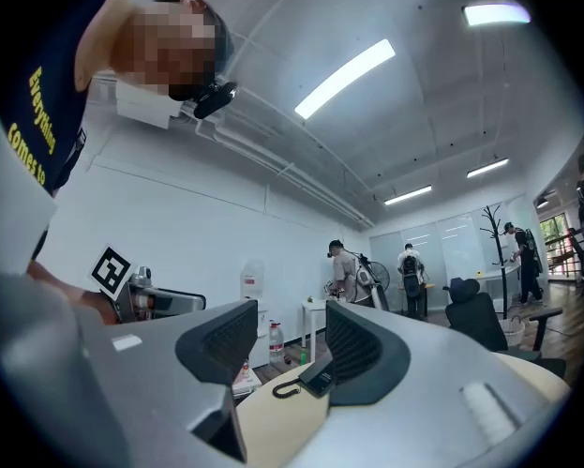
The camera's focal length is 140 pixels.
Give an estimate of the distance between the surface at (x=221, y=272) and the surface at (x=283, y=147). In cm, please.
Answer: ~254.2 cm
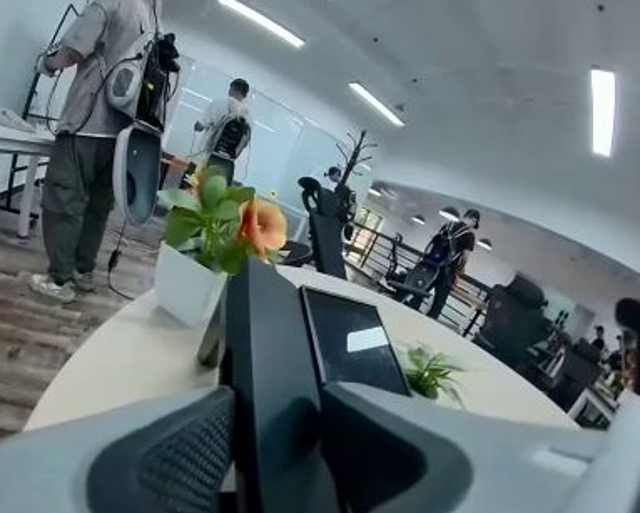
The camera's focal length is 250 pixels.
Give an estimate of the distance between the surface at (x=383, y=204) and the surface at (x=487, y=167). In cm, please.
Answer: ~239.9 cm
